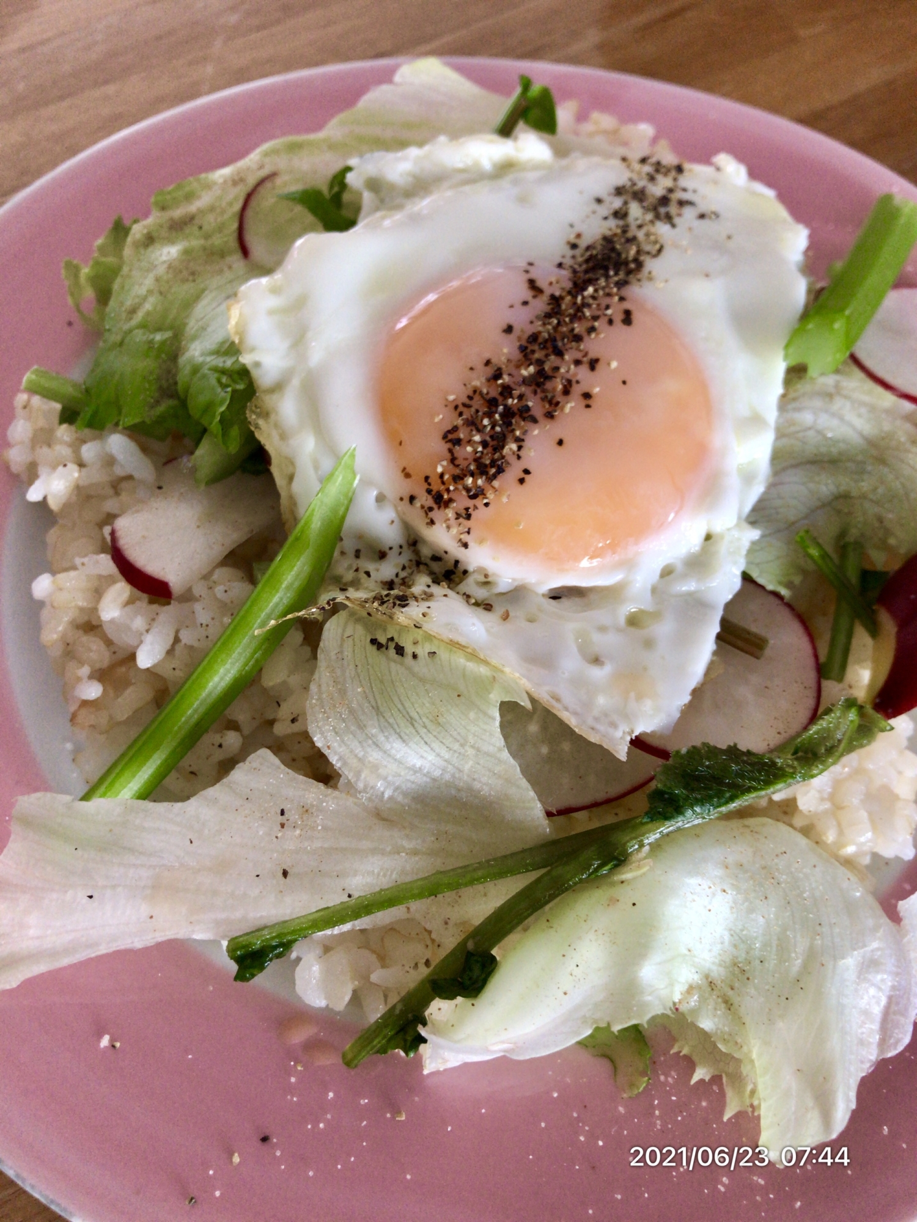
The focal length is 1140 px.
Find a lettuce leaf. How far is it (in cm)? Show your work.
Location: (208, 261)
Edge pixels: (79, 415), (439, 63)
Apparent size = √((439 - 79)² + (415 - 63)²) = 503 px
True size ≈ 9.3 cm
Depth = focal length · true size / apparent size = 1140 · 9.3 / 503 = 21.1 cm
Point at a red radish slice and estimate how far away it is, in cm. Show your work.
Location: (751, 683)
Edge pixels: (677, 749), (802, 619)
Apparent size = √((802 - 677)² + (749 - 619)²) = 180 px
True size ≈ 3.0 cm
Depth = focal length · true size / apparent size = 1140 · 3.0 / 180 = 19.0 cm
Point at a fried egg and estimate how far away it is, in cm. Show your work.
Location: (538, 408)
Edge pixels: (440, 139), (650, 726)
Apparent size = √((650 - 440)² + (726 - 139)²) = 623 px
True size ≈ 10.0 cm
Depth = focal length · true size / apparent size = 1140 · 10.0 / 623 = 18.3 cm
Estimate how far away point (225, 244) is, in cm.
21.4
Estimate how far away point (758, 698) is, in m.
0.191
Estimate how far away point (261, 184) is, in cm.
21.6
